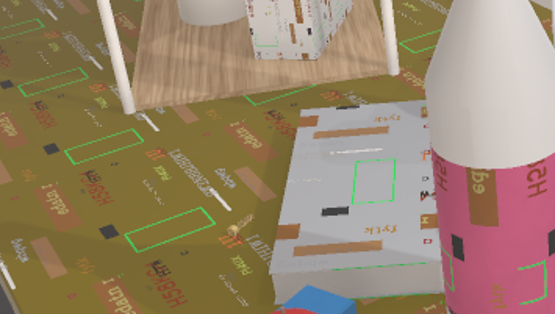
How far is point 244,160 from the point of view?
0.972 meters

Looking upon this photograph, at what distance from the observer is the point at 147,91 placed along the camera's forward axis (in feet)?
3.627

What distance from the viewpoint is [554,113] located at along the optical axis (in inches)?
23.61

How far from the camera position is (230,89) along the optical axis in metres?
1.082

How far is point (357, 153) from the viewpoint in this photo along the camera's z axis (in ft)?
2.950

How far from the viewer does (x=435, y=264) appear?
76.0cm

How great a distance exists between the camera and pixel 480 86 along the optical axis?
0.587 meters
